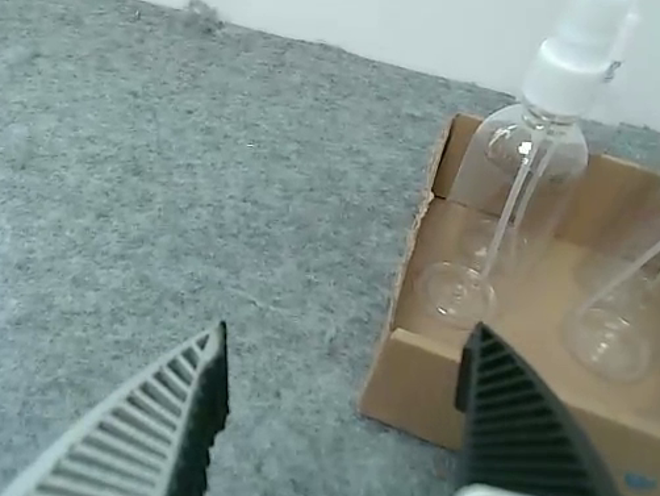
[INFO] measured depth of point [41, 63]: 14.7 inches
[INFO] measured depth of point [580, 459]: 3.4 inches
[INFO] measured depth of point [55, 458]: 3.3 inches
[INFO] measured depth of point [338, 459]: 8.5 inches
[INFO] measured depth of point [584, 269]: 12.3 inches
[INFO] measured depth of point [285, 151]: 13.6 inches
